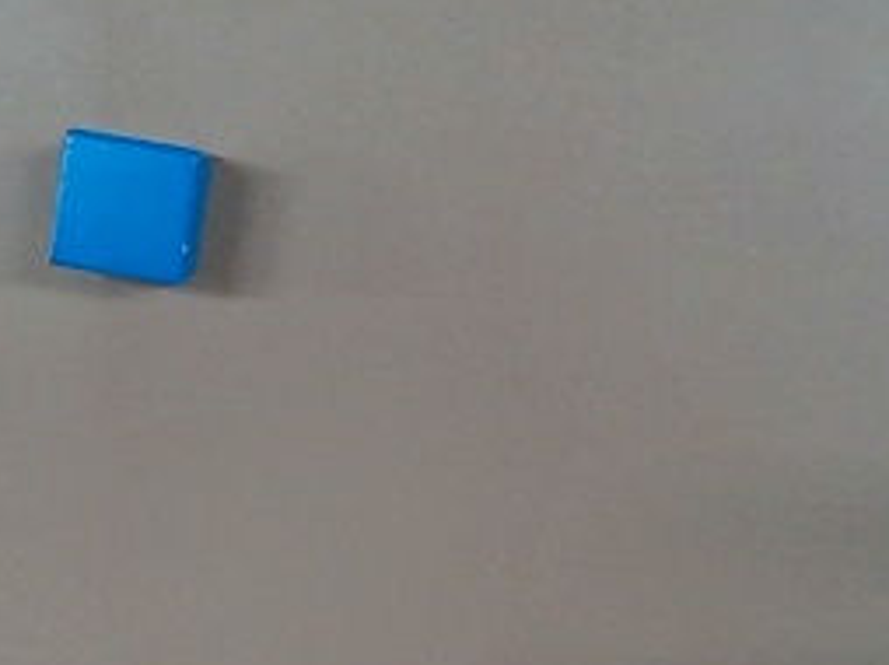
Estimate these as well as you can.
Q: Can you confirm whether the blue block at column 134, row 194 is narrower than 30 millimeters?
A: No.
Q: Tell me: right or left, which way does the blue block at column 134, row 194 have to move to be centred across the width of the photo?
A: right
